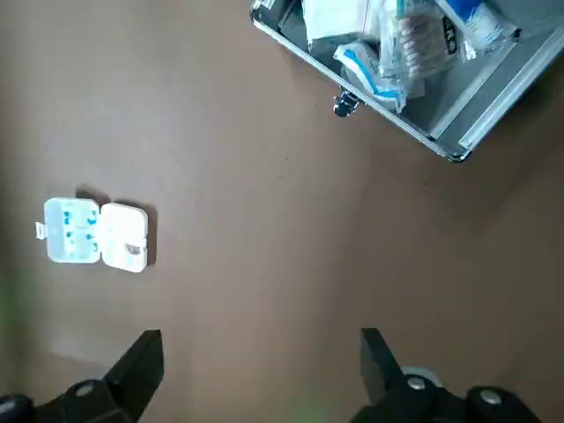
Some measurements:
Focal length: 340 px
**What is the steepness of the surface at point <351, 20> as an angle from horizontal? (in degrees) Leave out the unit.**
19

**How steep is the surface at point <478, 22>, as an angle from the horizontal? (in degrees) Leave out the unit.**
13

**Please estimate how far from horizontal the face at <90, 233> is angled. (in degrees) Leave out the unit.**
11

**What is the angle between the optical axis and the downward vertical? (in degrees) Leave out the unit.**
21

